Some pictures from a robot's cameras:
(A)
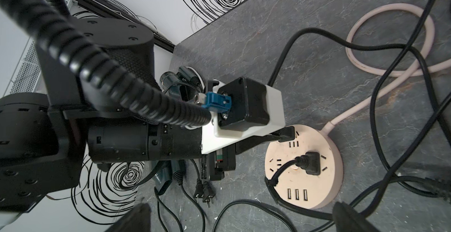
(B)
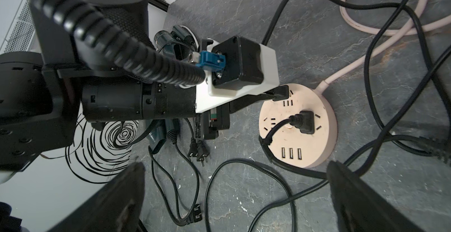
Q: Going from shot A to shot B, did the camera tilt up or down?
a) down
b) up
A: a) down
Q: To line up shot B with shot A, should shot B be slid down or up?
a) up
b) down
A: b) down
